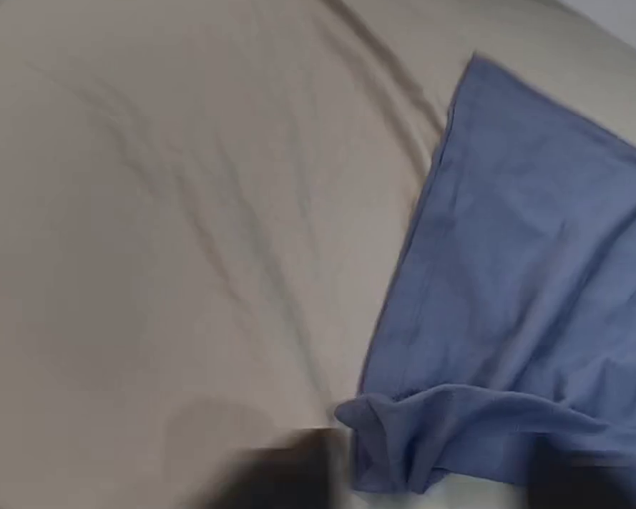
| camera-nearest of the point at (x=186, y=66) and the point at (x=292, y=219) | The point at (x=292, y=219) |
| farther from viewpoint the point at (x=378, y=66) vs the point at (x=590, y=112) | The point at (x=590, y=112) |
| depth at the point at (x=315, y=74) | 15 inches |
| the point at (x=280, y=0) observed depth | 19 inches |
